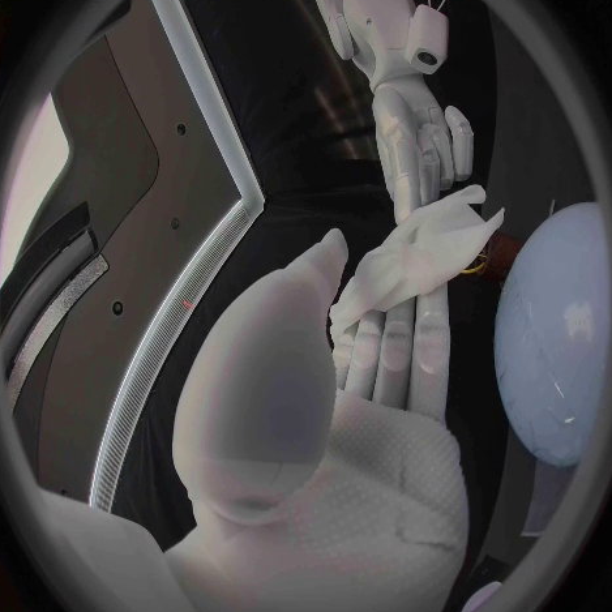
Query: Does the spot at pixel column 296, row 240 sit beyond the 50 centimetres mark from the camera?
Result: Yes.
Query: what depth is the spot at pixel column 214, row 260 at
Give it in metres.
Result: About 1.239 metres.
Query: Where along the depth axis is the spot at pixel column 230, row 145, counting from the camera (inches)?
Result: About 43.4 inches.
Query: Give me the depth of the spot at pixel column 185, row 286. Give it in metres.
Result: About 1.095 metres.
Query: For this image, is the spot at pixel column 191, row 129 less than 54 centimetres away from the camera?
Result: No.
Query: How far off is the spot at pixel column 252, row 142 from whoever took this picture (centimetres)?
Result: About 116.8 centimetres.
